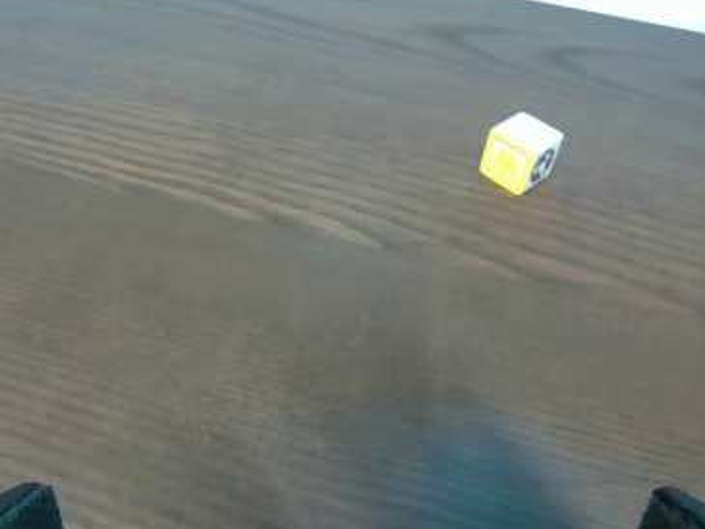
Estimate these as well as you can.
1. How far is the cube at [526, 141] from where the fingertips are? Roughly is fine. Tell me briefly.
Distance from the claw tips to the cube at [526, 141] is estimated at 29 centimetres.
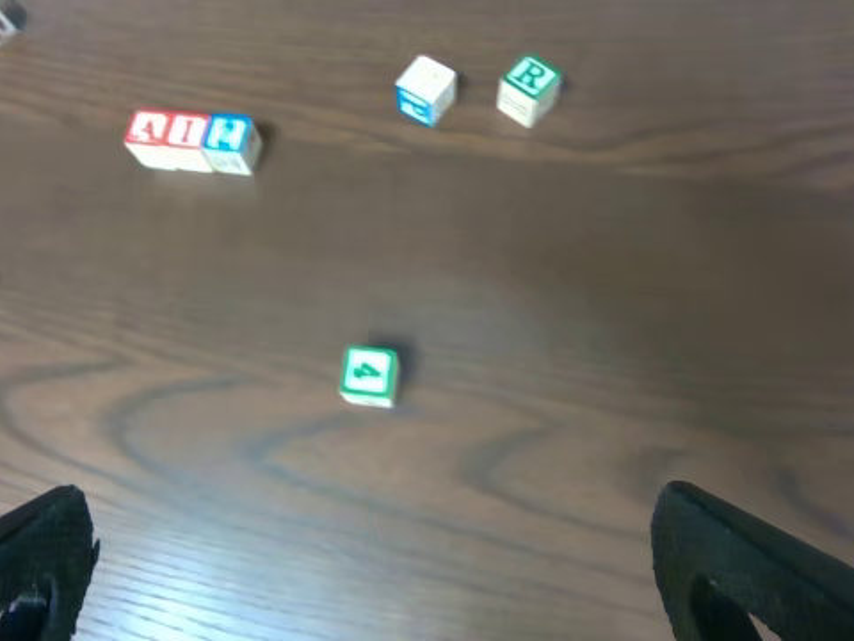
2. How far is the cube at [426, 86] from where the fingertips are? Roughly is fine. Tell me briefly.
Distance from the claw tips to the cube at [426, 86] is estimated at 36 centimetres.
